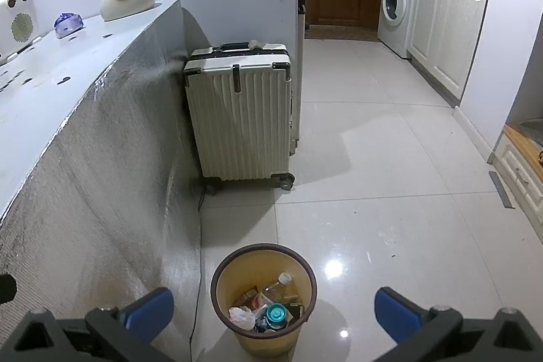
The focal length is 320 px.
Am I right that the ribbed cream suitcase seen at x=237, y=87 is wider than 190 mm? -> yes
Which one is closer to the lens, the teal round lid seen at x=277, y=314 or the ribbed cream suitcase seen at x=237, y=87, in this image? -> The teal round lid is closer.
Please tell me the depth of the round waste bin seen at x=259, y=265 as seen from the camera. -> I'd estimate 82.6 cm.
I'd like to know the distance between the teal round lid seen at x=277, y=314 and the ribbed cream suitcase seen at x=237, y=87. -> I'd say 68.5 cm.
